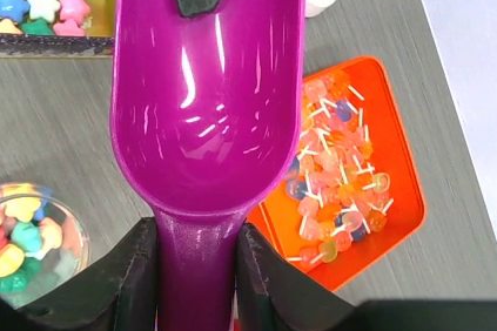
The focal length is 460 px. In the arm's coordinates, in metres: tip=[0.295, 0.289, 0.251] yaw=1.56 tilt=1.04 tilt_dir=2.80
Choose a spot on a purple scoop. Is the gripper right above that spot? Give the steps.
Purple scoop: at (207, 90)
Where the gripper would land: (64, 222)
Offset right in the image ≈ 0.001 m
Offset up in the image ≈ 0.047 m
Image right, in the arm's axes = (cos(yaw), sin(yaw)) = (cos(1.56), sin(1.56)) = (0.011, 1.000)
Image up, in the arm's axes = (-sin(yaw), cos(yaw)) = (-1.000, 0.011)
Move = offset right × image right + offset up × image up = 0.001 × (0.011, 1.000) + 0.047 × (-1.000, 0.011) = (-0.047, 0.002) m
Target = tip + move = (0.295, 0.289) + (-0.047, 0.002) = (0.248, 0.291) m
Distance to move = √((-0.047)² + 0.002²) = 0.047 m
Lined up (within 0.02 m)? 0.047 ≥ 0.02, so no
